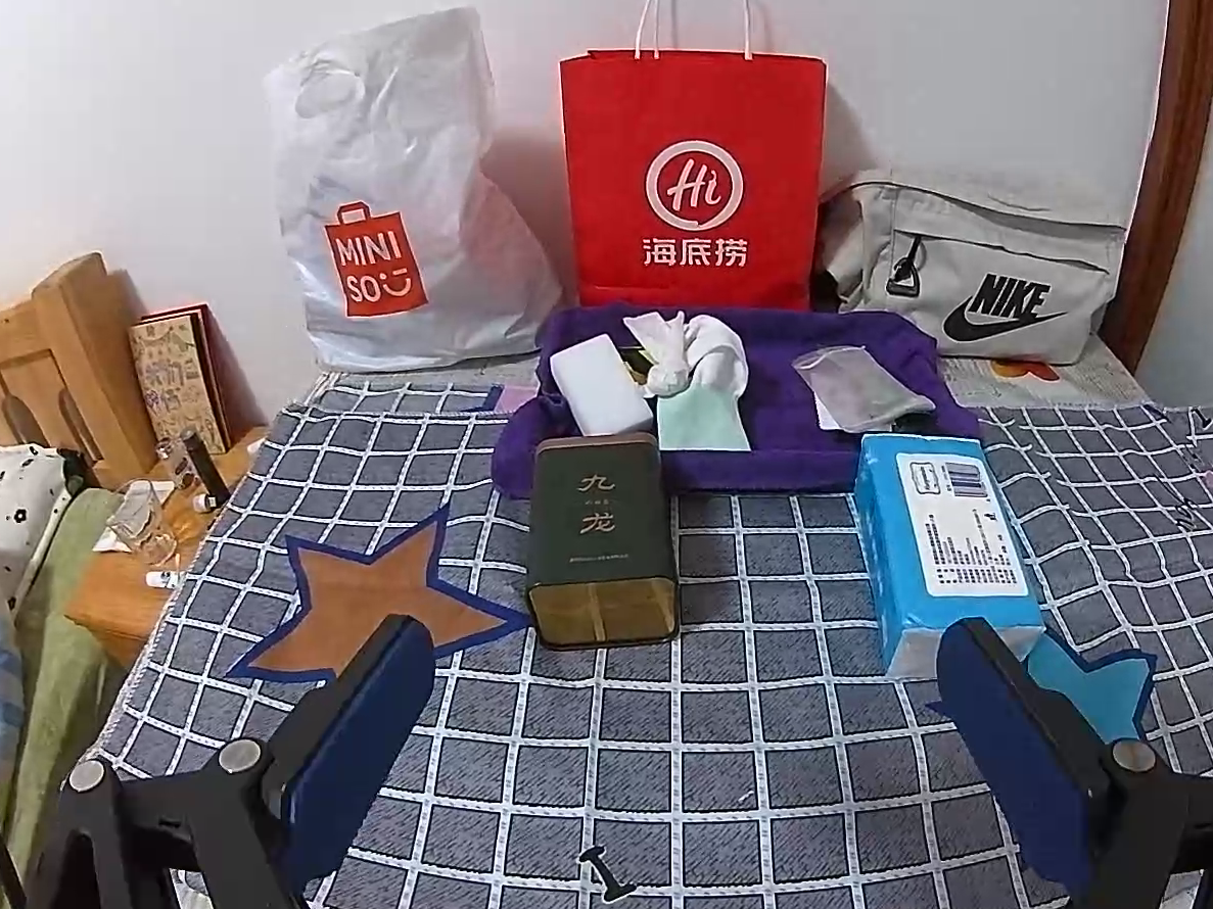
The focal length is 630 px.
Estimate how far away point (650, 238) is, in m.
0.556
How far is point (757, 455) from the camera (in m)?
0.428
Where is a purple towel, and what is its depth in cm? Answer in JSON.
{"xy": [795, 458], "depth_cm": 42.7}
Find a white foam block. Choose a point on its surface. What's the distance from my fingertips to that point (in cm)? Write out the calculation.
Where the fingertips would meet: pixel (684, 609), depth ≈ 13.1 cm
White foam block: pixel (596, 384), depth ≈ 45.9 cm
Forward = object depth − fingertip depth = 45.9 − 13.1 = 32.8 cm
Right of the fingertips ≈ -6.6 cm
Down from the fingertips ≈ -8.0 cm
Total distance = √(forward² + right² + down²) = √(32.8² + (-6.6)² + (-8.0)²) = 34.4 cm
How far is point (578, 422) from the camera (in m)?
0.465
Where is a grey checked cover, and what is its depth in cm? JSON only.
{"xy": [727, 817], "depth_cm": 27.0}
